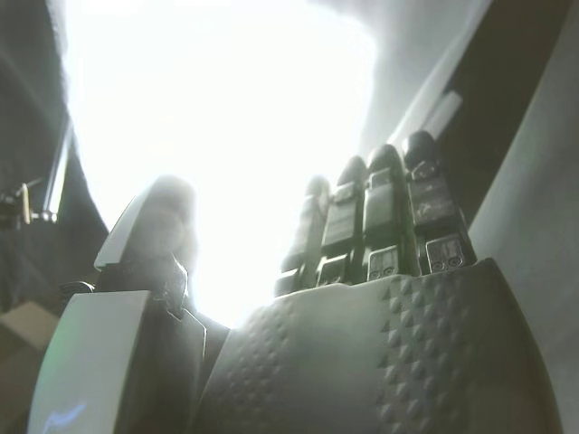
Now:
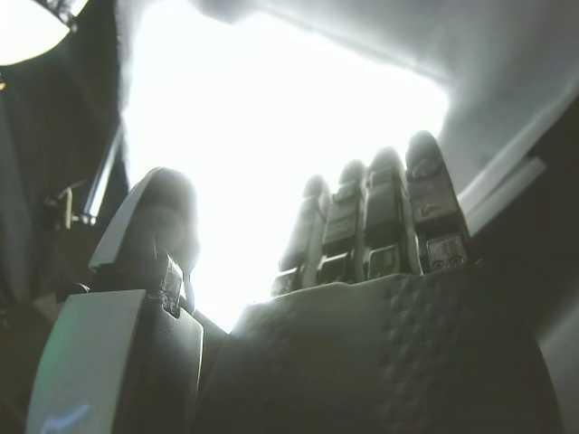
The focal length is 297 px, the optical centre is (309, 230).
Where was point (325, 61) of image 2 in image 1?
[255, 26]
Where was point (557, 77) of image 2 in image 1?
[460, 14]
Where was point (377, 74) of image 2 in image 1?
[305, 33]
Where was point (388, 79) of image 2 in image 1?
[315, 36]
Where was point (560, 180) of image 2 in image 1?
[476, 108]
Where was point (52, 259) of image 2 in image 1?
[19, 267]
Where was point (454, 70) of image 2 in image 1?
[372, 19]
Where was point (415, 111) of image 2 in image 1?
[344, 64]
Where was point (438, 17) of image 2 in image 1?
out of view
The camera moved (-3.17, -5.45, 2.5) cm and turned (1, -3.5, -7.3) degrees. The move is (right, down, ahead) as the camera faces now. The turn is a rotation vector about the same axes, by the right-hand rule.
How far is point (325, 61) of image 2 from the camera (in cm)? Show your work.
In image 1: (255, 26)
Lens distortion: small
Without the rotation = (255, 26) rotated by (-1, 3.5, 7.3) degrees = (299, 31)
Parallax in y = 31 - 61 = -30 px
Pixels from centre = 31 - 230 = -199 px
Depth = (focal length × move down - pixels from centre × move ahead) / parallax = (297 × (-5.45) - (-199) × 2.5) / (-30) = (-1618.65 - (-497.5)) / (-30) = -1121.15 / (-30) = 37.4 cm
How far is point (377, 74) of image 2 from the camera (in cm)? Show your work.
In image 1: (305, 33)
Lens distortion: small
Without the rotation = (305, 33) rotated by (-1, 3.5, 7.3) degrees = (348, 42)
Parallax in y = 42 - 74 = -32 px
Pixels from centre = 42 - 230 = -188 px
Depth = (focal length × move down - pixels from centre × move ahead) / parallax = (297 × (-5.45) - (-188) × 2.5) / (-32) = (-1618.65 - (-470)) / (-32) = -1148.65 / (-32) = 35.9 cm
